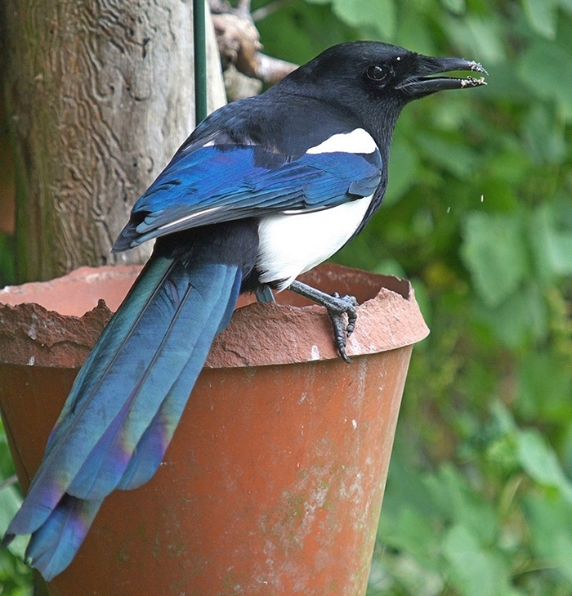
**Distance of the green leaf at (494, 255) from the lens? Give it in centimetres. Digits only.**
123.6

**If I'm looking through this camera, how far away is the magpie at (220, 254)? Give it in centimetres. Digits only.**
78.5

